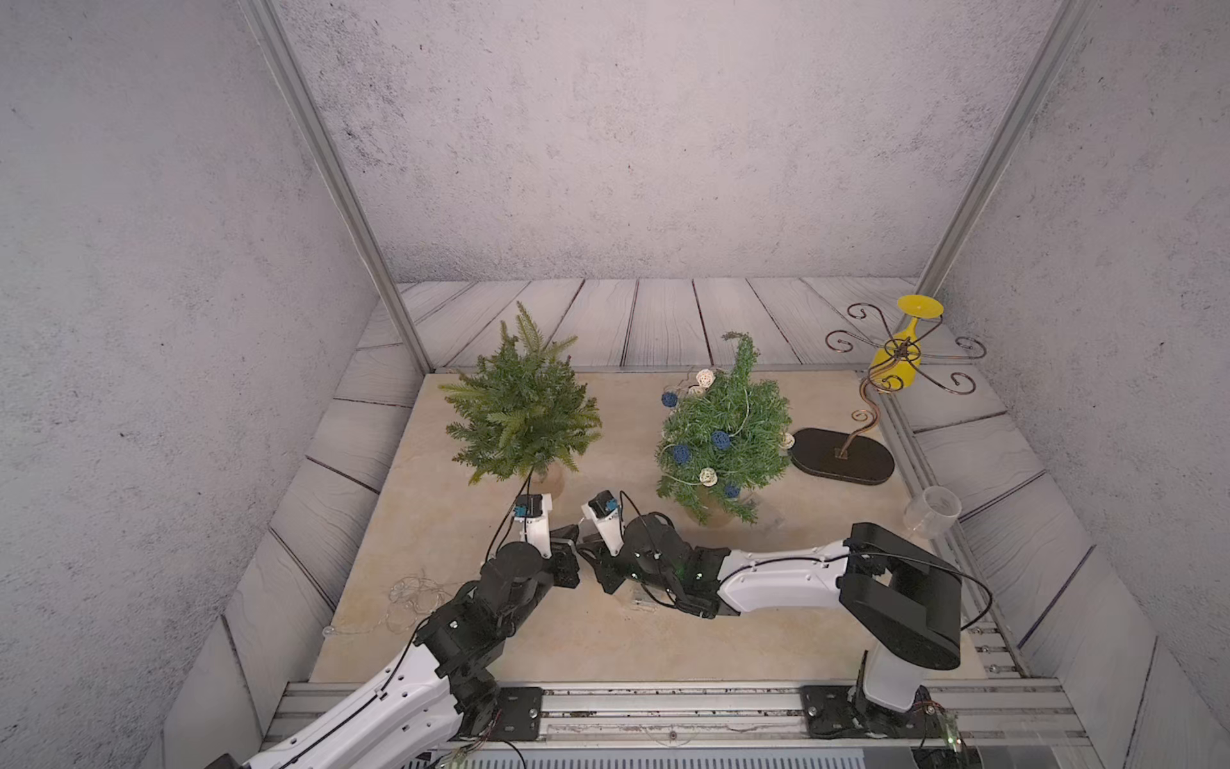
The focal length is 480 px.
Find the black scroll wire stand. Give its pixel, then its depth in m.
(902, 357), 0.823 m
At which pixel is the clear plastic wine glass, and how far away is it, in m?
(939, 506), 0.781 m
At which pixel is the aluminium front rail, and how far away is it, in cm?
(986, 717), 77.3 cm
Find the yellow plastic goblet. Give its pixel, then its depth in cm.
(895, 364), 83.9 cm
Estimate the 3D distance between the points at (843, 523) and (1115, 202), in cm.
64.2
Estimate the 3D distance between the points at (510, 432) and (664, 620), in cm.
42.3
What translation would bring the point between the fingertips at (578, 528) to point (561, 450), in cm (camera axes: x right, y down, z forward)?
-3.1, -12.4, 2.5
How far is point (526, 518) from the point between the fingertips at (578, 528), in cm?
13.9
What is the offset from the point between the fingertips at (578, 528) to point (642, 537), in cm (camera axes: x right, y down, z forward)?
10.1, -2.5, -14.5
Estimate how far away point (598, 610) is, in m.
0.853
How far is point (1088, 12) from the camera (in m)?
0.704
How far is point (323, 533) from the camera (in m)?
0.859
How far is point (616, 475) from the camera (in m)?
1.031
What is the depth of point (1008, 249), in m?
0.868
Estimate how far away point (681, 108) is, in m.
0.828
